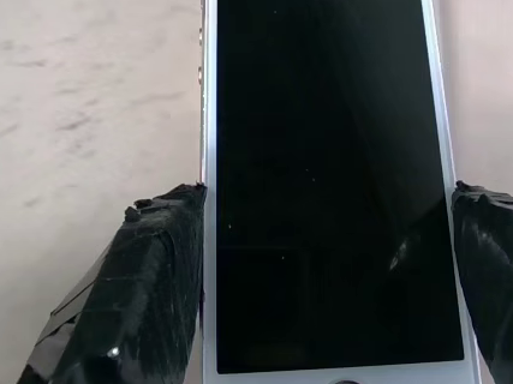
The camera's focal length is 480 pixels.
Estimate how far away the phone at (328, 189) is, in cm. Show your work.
True size: about 5.4 cm
Endpoints: (208, 190), (454, 188)
Apparent size = sqrt((454 - 208)^2 + (190 - 188)^2) = 246 px
Depth = focal length * true size / apparent size = 480 * 5.4 / 246 = 10.5 cm
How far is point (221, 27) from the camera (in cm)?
11.3
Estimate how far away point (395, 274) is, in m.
0.097
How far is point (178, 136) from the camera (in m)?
0.114
